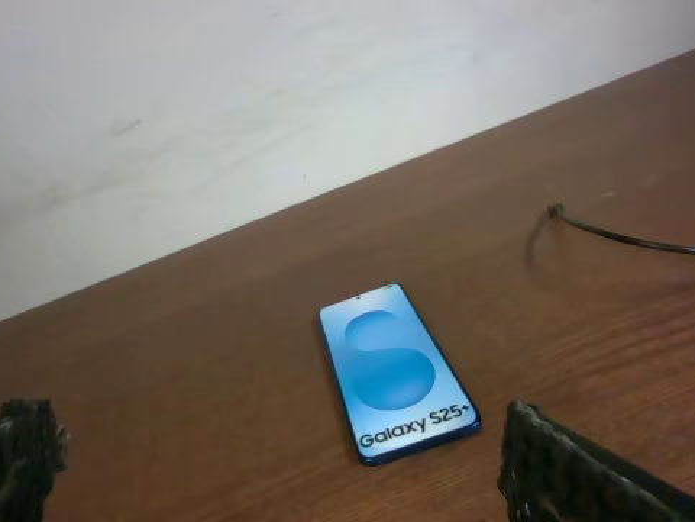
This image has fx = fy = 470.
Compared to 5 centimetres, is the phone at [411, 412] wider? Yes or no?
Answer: Yes.
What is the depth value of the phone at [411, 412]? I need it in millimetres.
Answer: Its depth is about 290 millimetres.
